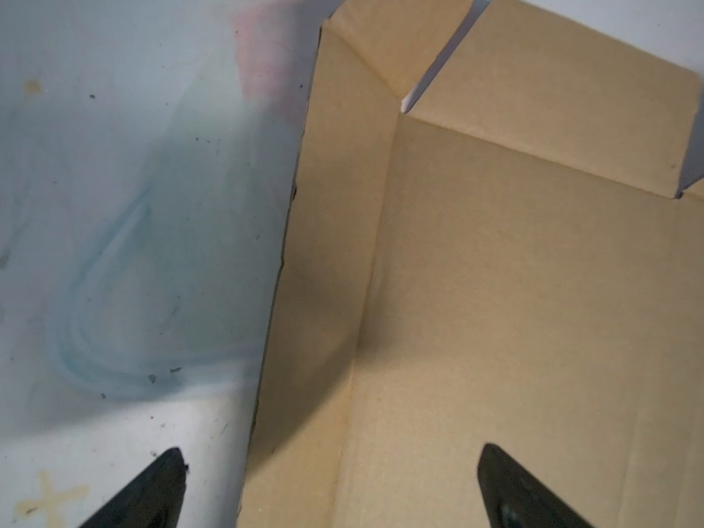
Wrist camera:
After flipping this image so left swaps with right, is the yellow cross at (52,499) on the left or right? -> right
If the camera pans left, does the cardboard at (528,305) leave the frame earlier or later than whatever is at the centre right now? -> earlier
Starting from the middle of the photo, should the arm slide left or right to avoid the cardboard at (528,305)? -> left
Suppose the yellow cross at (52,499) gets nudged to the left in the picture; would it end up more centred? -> no
